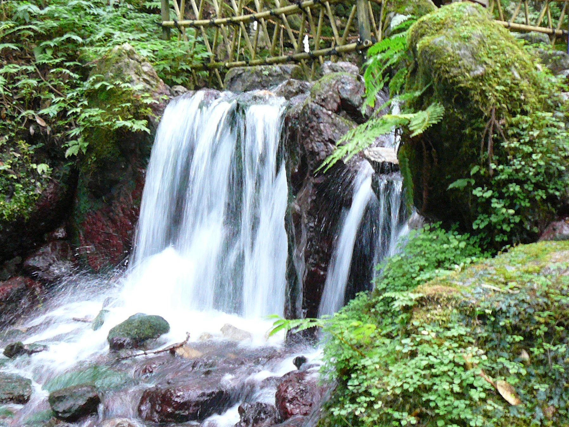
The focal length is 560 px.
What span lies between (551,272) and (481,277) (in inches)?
13.7

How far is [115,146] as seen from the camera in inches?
341

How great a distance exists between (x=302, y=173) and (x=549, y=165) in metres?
2.99

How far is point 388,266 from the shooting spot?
4020 millimetres

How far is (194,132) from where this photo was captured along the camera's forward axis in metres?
8.34

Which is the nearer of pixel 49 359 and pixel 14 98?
pixel 49 359

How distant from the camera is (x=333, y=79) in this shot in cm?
667

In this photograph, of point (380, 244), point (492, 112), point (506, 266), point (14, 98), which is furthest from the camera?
point (14, 98)

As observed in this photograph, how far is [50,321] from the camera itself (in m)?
7.55

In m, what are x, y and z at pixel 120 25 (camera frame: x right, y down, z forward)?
(-3.14, -3.58, 10.76)

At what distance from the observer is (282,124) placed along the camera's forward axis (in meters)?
7.13

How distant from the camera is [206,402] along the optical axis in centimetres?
478

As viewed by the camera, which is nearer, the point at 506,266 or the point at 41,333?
the point at 506,266

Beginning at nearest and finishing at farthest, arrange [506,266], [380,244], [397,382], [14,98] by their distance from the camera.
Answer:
[397,382]
[506,266]
[380,244]
[14,98]

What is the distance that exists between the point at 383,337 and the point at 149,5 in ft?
35.9

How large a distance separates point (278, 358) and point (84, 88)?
5.76 m

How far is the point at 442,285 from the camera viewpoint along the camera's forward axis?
3.11 metres

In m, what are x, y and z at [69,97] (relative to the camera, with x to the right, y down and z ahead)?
(-3.52, -1.89, 9.17)

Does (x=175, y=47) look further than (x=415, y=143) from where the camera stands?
Yes

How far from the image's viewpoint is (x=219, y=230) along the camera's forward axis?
7.91 metres

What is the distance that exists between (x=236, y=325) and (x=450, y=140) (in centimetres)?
390

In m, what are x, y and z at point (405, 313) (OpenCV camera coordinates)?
(0.66, 0.55, 3.04)

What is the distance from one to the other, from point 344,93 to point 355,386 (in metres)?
4.40
